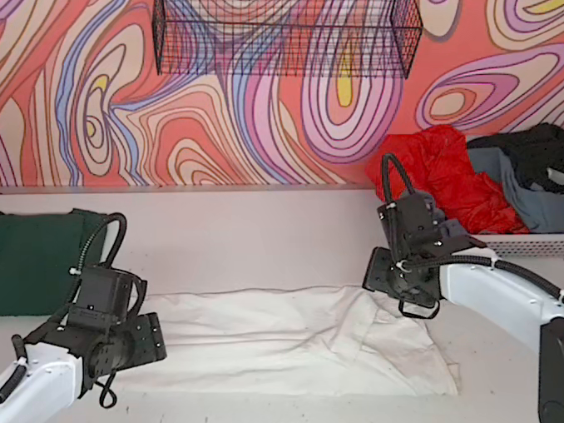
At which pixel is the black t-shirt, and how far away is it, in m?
(548, 159), 1.135 m
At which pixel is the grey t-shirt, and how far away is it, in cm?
(539, 210), 107.6 cm
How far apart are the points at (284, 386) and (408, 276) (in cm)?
30.4
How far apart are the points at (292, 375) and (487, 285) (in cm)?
40.0
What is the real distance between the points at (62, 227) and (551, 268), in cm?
90.6
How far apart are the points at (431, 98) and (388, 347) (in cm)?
48.2
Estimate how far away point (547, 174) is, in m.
1.159
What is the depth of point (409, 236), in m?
0.789
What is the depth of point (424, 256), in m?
0.734
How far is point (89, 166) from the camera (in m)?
1.242
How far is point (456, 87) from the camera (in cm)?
112.2
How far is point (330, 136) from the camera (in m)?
1.205
